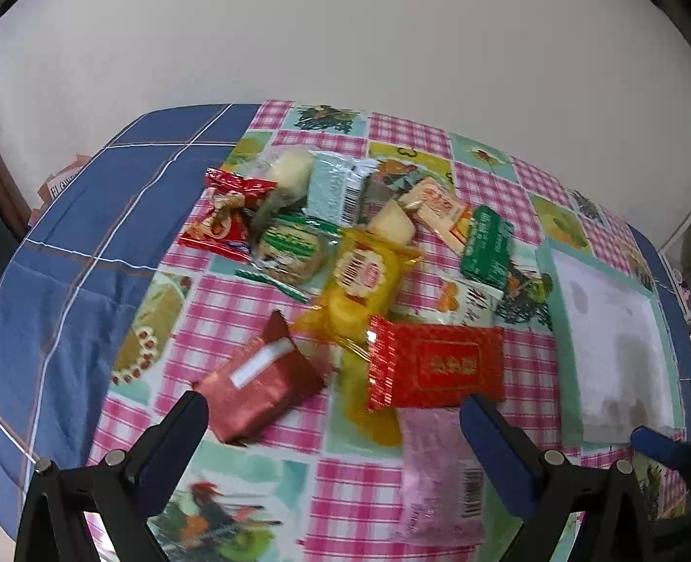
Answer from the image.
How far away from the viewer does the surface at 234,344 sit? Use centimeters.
20.6 centimeters, roughly.
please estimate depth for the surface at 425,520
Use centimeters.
That's 12.2 centimeters.
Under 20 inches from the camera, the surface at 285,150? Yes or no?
Yes.
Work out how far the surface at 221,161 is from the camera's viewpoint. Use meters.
It's about 0.337 meters away.
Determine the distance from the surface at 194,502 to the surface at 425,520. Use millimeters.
About 146 millimeters apart.
